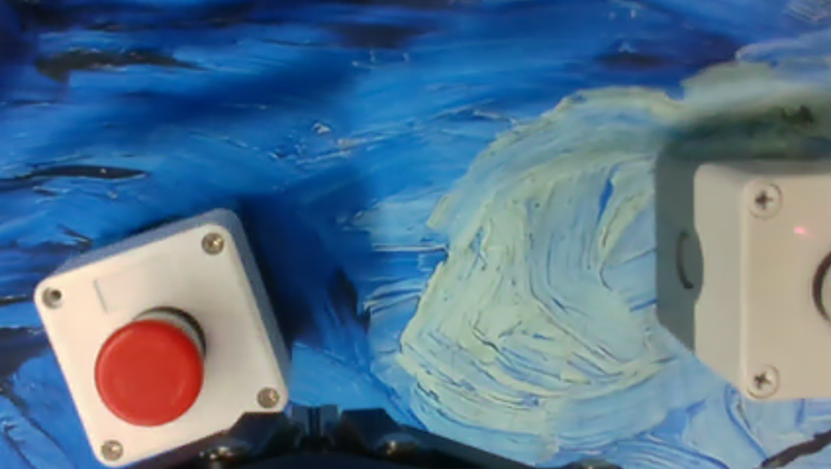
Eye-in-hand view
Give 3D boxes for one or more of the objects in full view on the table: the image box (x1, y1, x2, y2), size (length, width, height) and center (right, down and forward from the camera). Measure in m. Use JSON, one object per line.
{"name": "white box red button", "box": [35, 210, 288, 467], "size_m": [0.076, 0.074, 0.093], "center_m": [-0.088, 0.033, 0.322]}

